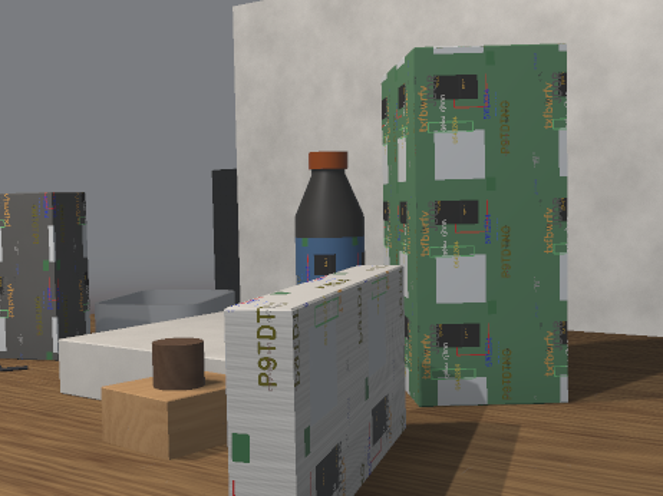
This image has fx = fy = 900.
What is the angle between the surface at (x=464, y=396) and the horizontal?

90 degrees

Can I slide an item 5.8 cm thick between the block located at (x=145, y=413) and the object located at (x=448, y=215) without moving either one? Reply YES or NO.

YES

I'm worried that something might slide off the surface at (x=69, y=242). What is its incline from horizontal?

90 degrees

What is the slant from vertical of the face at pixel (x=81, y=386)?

0 degrees

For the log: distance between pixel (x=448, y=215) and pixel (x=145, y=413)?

21.2 cm

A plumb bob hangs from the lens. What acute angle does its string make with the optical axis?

87 degrees

